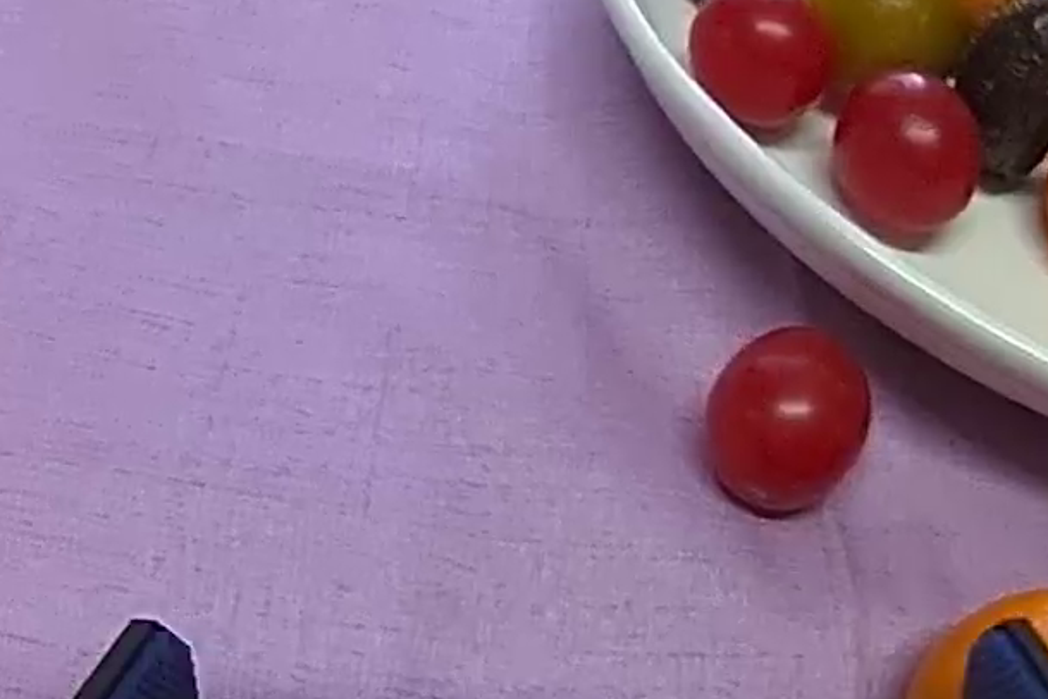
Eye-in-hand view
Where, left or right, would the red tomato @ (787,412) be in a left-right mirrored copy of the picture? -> left
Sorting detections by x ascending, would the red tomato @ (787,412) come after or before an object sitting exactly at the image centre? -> after
